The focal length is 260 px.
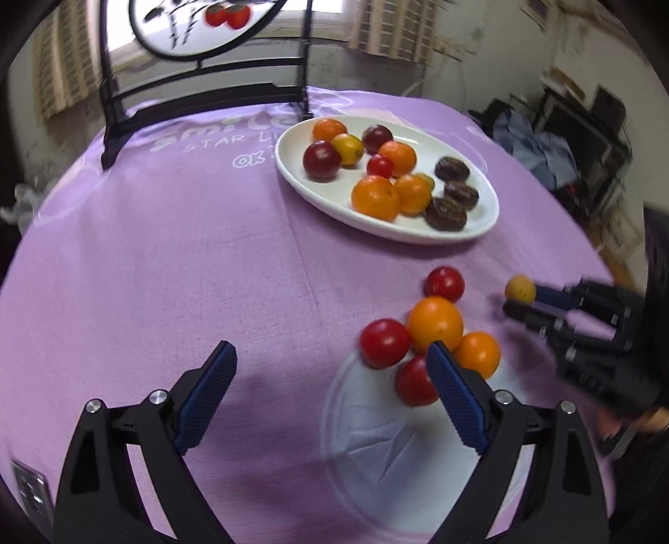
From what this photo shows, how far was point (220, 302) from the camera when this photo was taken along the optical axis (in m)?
0.167

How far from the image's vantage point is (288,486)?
10.4cm

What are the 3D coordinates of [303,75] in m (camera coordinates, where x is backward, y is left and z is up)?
(-0.320, 0.043, 0.320)

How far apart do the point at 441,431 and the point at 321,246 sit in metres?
0.163

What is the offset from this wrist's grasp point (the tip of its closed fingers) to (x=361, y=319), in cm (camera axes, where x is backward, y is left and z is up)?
(-4.2, -2.1, 0.5)

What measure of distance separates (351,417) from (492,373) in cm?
9.8

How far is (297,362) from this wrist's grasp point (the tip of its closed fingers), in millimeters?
34

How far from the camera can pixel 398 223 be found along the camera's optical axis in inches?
8.86

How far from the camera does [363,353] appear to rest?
5.84 inches

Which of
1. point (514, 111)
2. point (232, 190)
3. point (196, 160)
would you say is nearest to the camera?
point (232, 190)

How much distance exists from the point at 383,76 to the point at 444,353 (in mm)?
1174

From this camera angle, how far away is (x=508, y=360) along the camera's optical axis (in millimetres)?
162

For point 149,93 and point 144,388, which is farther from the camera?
point 149,93

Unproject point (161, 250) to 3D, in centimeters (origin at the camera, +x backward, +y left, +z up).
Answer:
(-18.4, 14.4, 2.1)

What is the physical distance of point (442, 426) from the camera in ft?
0.433

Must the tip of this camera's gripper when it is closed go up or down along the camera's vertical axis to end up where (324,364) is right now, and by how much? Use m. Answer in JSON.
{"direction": "down", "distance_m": 0.020}

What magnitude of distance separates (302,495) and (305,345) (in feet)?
0.309

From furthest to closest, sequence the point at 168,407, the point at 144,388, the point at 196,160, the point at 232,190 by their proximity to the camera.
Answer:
1. the point at 196,160
2. the point at 232,190
3. the point at 144,388
4. the point at 168,407

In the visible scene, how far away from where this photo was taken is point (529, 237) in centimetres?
25.6

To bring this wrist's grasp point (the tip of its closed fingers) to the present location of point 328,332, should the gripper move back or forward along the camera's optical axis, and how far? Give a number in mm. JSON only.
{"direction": "forward", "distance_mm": 34}

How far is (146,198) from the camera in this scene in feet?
0.718

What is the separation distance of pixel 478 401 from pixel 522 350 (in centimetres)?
15.3

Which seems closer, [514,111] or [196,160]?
[196,160]

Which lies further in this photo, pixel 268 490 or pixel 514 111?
pixel 514 111

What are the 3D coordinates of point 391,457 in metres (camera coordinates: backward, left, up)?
(-0.119, -0.035, -0.106)

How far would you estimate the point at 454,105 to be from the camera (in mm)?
982

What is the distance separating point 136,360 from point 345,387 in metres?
0.141
